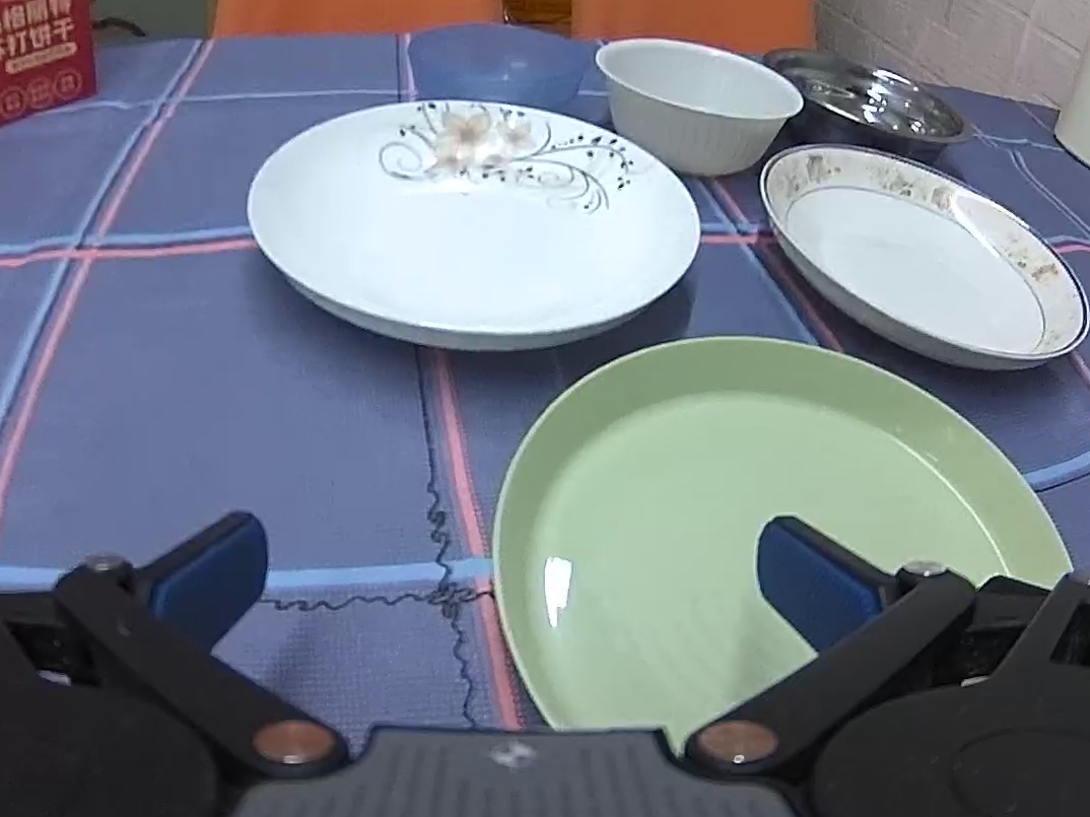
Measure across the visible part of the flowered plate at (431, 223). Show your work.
Physical size: about 17.4 cm
Edge pixels: (249, 217), (698, 233)
Size in pixels = sqrt((698 - 249)^2 + (233 - 217)^2) = 449 px
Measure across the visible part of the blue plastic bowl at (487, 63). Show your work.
Physical size: about 9.6 cm
Edge pixels: (409, 53), (582, 78)
Size in pixels = sqrt((582 - 409)^2 + (78 - 53)^2) = 175 px
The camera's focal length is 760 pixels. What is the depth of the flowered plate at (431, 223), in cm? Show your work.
Distance from the camera = focal length * physical size / size in pixels = 760 * 17.4 / 449 = 29.5 cm
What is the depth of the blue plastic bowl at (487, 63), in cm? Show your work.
Distance from the camera = focal length * physical size / size in pixels = 760 * 9.6 / 175 = 41.7 cm
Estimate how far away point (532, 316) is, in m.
0.28
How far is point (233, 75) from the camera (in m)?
0.45
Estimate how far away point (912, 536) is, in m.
0.21
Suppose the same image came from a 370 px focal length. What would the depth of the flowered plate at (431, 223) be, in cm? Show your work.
Distance from the camera = focal length * physical size / size in pixels = 370 * 17.4 / 449 = 14.3 cm
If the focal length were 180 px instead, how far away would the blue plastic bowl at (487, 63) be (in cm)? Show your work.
Distance from the camera = focal length * physical size / size in pixels = 180 * 9.6 / 175 = 9.9 cm
